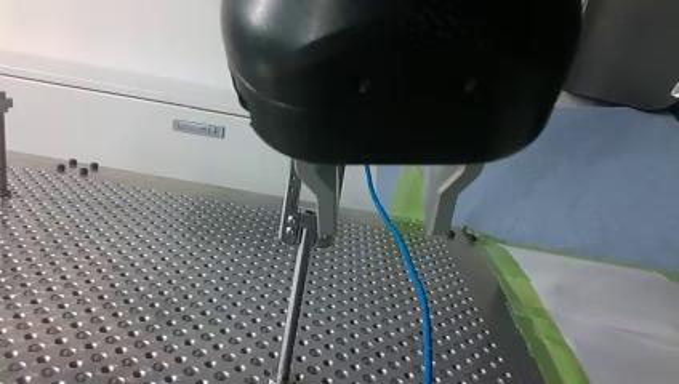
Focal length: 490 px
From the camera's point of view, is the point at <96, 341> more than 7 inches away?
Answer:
yep
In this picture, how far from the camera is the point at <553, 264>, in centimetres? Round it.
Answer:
It's roughly 64 centimetres from the lens.
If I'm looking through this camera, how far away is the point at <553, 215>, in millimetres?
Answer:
I'd say 884 millimetres.
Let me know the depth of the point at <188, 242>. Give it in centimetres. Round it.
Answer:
Close to 50 centimetres.
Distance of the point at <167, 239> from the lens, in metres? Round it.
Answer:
It's 0.50 metres away.
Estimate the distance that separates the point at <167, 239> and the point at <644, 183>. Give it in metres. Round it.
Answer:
I'd say 0.87 metres.
